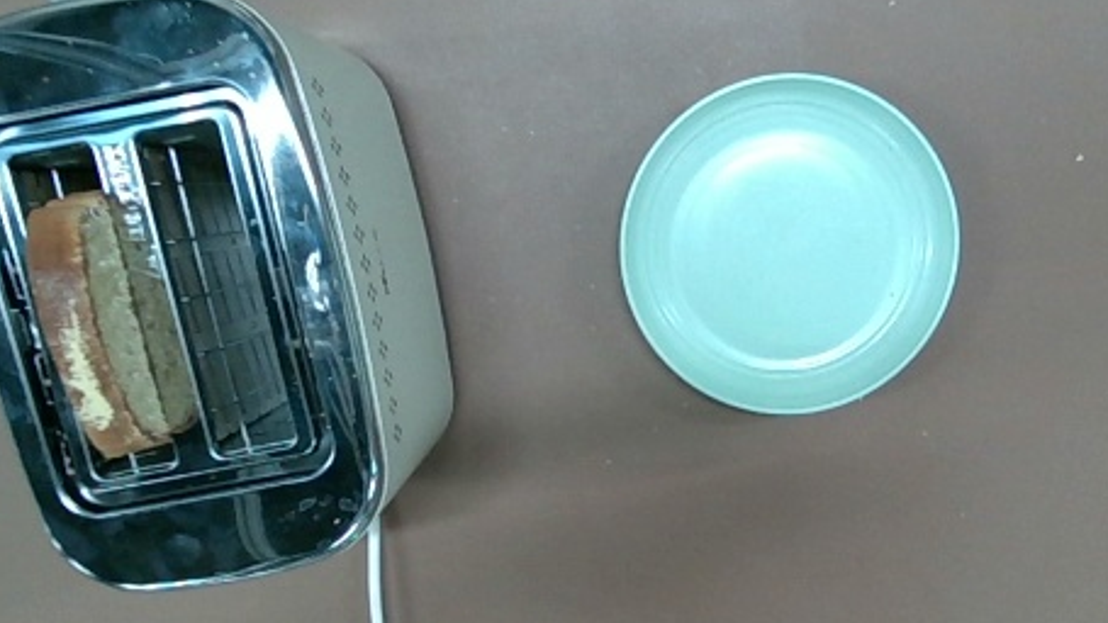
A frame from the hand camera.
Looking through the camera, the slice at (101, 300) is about 35.0 centimetres away.
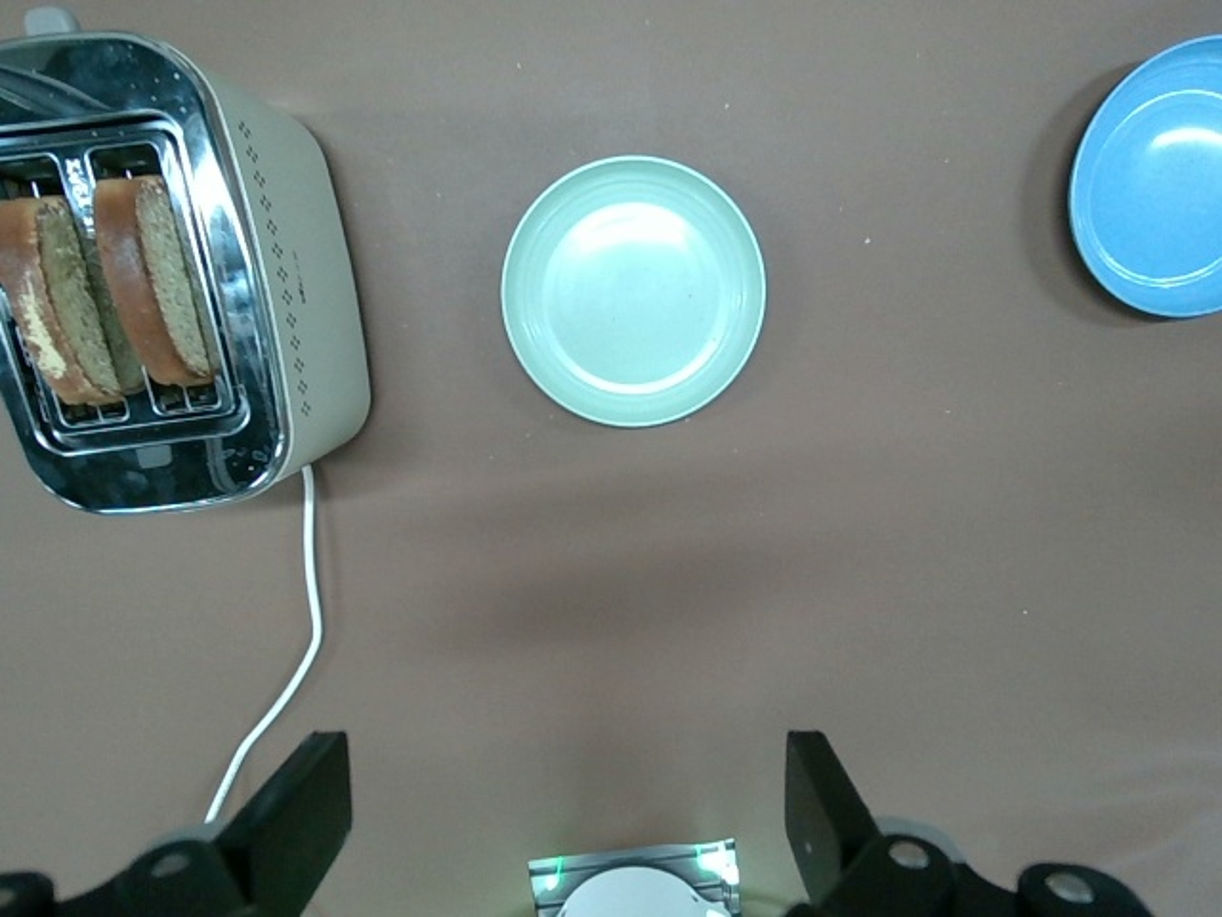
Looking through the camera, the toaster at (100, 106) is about 37.2 centimetres away.
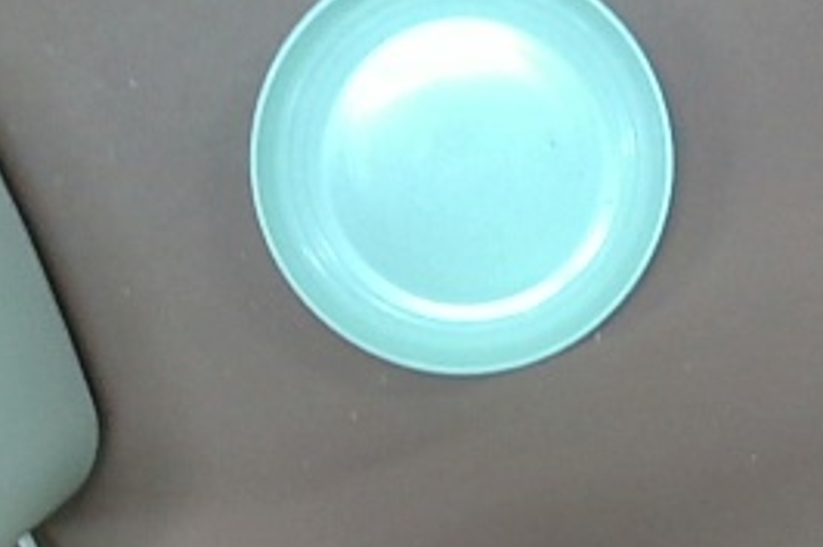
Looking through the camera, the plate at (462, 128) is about 57.7 centimetres away.
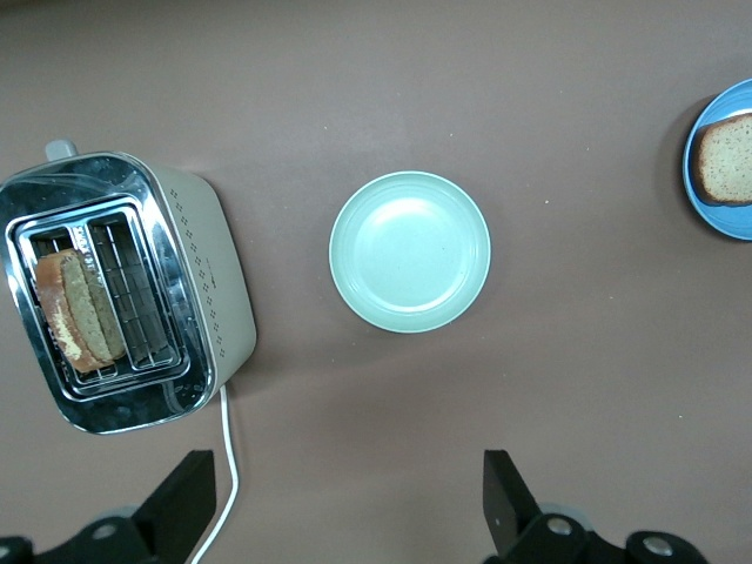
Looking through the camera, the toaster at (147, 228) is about 39.3 centimetres away.
